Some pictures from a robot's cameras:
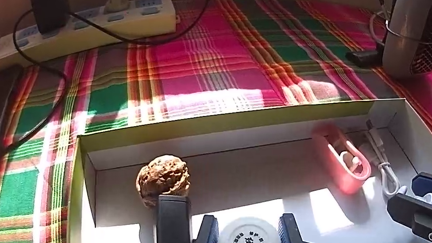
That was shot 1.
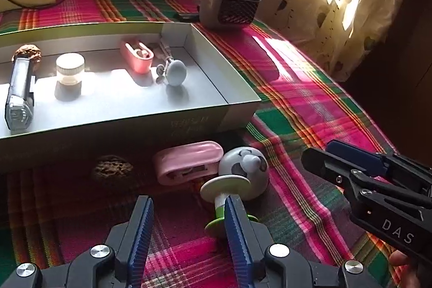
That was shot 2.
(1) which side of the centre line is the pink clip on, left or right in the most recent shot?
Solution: Left.
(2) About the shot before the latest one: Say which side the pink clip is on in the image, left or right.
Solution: Right.
